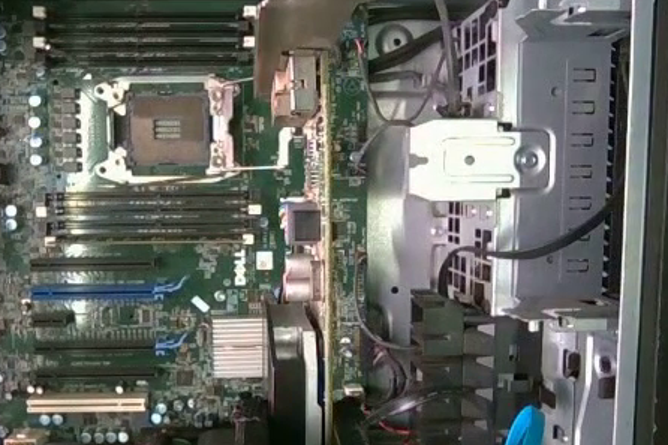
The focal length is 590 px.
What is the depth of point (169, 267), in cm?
43.2
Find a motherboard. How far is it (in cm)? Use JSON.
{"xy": [146, 209], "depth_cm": 42.7}
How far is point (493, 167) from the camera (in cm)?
35.2
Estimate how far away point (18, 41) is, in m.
0.41
